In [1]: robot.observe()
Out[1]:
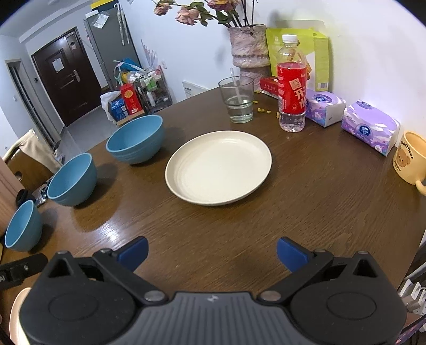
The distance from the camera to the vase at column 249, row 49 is 492 mm.
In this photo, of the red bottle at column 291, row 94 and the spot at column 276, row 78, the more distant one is the spot at column 276, row 78.
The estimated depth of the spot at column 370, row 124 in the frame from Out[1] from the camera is 314 mm.
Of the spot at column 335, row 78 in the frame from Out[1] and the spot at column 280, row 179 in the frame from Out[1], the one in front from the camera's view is the spot at column 280, row 179 in the frame from Out[1].
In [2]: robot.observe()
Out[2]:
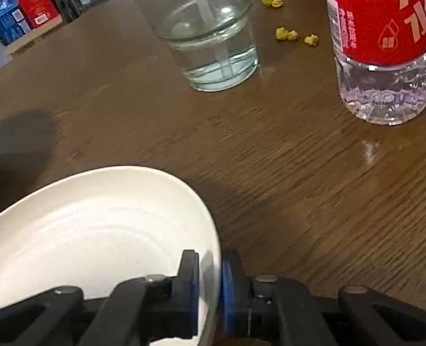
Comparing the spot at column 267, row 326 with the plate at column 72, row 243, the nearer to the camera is the spot at column 267, row 326.
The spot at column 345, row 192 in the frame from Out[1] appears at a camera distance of 291 mm.
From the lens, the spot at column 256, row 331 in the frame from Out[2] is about 95 mm away.
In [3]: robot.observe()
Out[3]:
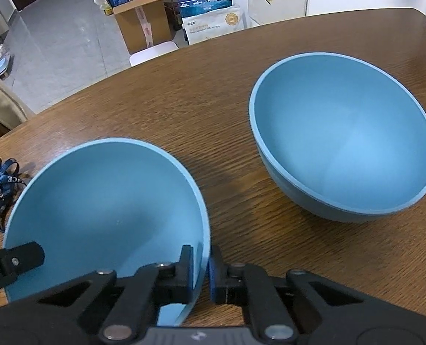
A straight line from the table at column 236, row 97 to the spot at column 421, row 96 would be 254 mm long.
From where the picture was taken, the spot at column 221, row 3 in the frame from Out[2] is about 262 mm away.
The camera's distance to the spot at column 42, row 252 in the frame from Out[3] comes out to 149 mm.
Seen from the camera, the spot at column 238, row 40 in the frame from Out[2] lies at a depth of 294 mm.
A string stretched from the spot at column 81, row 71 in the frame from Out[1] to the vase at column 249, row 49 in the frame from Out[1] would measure 4632 mm.
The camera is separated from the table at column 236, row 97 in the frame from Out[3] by 290 mm.
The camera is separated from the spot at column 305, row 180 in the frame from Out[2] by 243 mm.
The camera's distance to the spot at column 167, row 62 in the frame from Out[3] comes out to 336 mm.
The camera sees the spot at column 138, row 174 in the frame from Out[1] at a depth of 430 mm.
